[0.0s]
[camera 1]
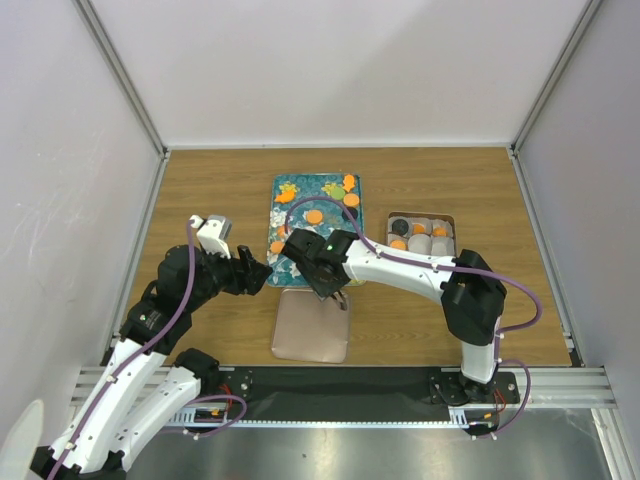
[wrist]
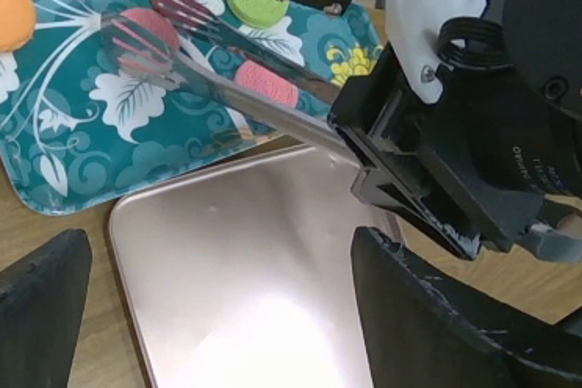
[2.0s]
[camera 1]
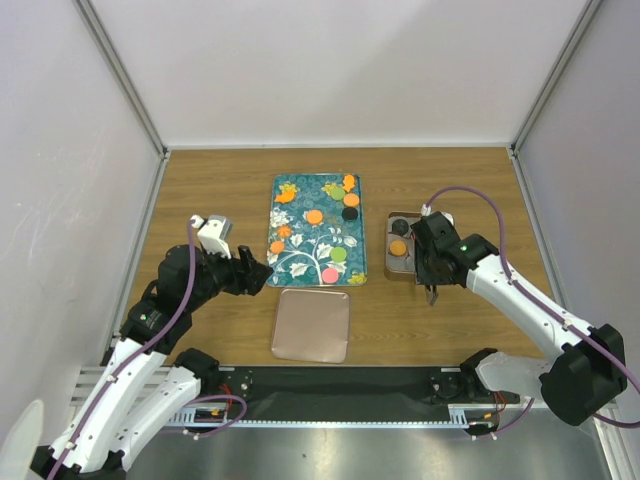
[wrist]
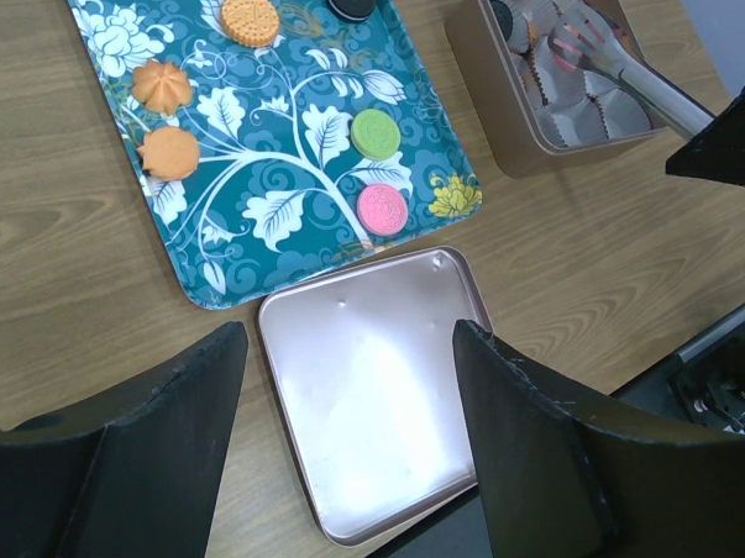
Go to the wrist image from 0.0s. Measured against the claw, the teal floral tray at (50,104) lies left.
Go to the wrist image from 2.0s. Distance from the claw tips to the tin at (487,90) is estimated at 0.379 m.
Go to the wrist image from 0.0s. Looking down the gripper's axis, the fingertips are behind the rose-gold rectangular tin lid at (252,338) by 0.073 m.
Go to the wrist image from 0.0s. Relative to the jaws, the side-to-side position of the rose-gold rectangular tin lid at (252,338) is 0.018 m right.
